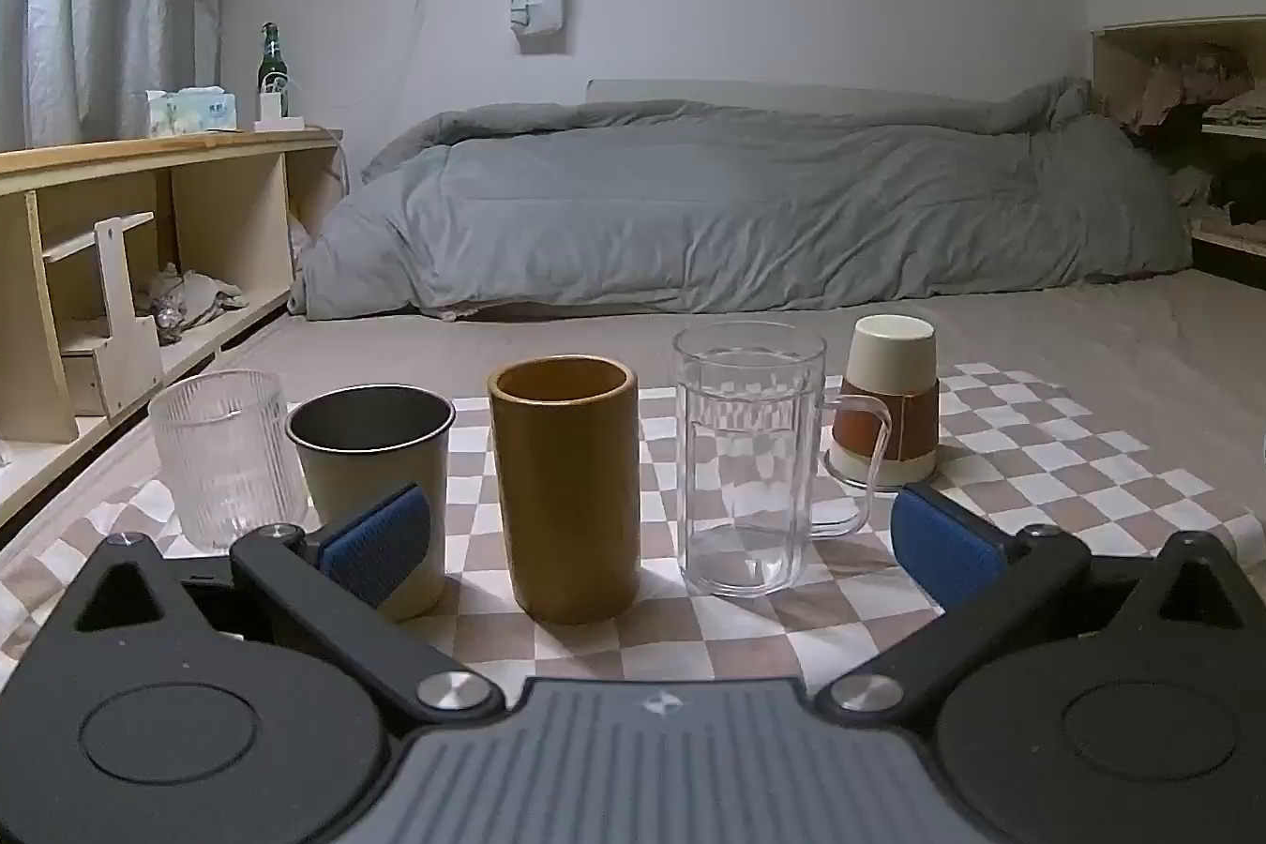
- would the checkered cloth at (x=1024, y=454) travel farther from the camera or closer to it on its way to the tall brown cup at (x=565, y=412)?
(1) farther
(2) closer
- 2
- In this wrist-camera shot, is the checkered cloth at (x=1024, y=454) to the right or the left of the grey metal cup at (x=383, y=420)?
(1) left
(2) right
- 2
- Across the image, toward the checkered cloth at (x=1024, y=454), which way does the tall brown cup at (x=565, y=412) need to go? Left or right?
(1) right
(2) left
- 1
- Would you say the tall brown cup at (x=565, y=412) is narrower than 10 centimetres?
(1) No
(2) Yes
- 2
